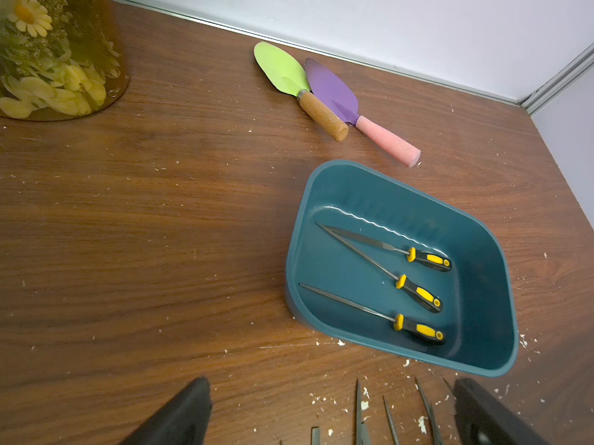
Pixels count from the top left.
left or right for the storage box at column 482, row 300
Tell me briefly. I'm going with right.
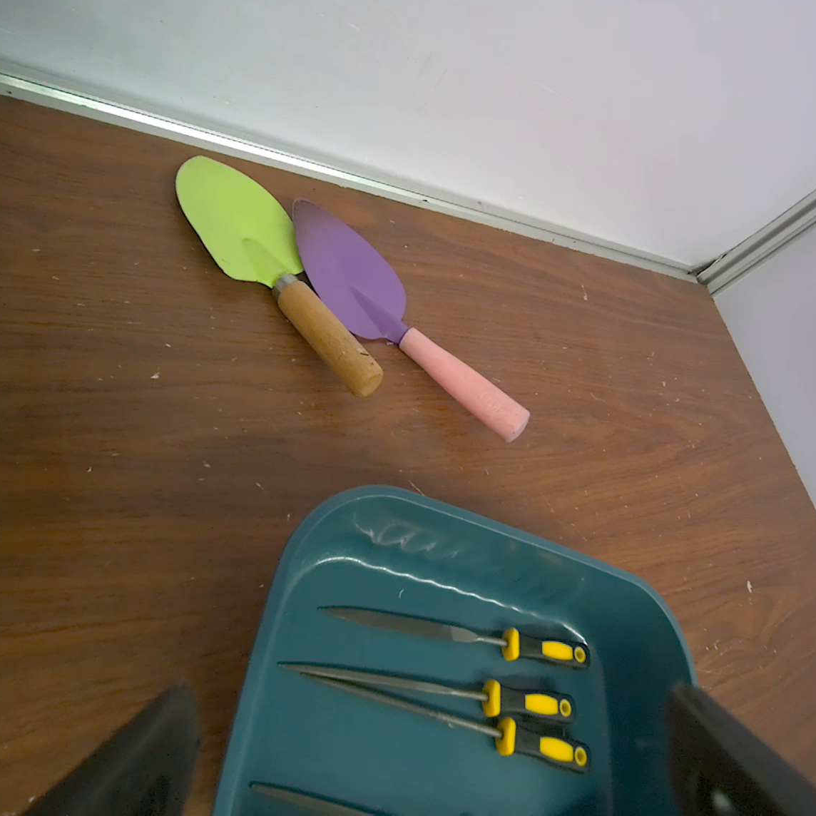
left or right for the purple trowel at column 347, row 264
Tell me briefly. I'm going with left.
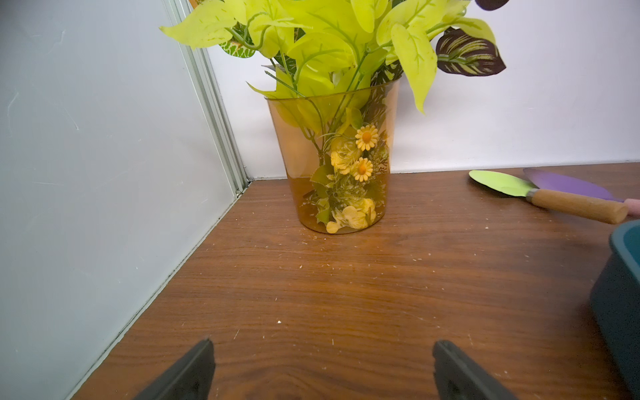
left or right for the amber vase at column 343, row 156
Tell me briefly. I'm going with right.
